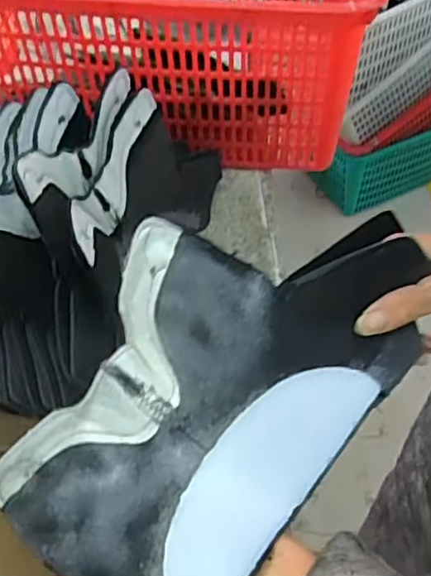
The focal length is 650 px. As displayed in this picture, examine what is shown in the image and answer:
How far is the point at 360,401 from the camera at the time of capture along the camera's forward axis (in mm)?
407

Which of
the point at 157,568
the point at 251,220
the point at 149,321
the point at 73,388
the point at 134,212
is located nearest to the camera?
the point at 157,568

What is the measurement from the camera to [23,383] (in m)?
0.54

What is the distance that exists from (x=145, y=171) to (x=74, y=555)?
402 mm

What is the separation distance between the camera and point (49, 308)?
57.3 centimetres

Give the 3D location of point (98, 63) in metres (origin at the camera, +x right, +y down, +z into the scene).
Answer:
(-0.130, -0.251, 0.756)

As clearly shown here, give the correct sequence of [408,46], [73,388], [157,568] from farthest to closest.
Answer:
[408,46] → [73,388] → [157,568]

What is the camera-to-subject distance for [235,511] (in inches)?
16.28

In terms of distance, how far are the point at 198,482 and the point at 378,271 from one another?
6.97 inches

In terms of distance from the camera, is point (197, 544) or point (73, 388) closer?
point (197, 544)

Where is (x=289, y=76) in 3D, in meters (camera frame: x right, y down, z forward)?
(0.084, -0.234, 0.733)

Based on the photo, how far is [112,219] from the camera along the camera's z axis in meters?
0.65

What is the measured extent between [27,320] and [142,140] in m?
0.23

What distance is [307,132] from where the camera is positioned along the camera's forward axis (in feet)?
2.63

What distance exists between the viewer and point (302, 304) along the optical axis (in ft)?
1.35

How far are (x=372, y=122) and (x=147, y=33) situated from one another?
2.995 ft

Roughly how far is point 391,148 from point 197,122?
0.97m

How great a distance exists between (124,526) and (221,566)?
0.07 meters

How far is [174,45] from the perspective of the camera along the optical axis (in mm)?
717

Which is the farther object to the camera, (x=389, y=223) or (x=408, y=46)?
(x=408, y=46)

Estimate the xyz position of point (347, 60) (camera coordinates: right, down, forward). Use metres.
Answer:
(0.146, -0.248, 0.714)

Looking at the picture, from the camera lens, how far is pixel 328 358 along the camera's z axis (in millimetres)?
411

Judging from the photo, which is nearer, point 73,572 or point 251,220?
point 73,572
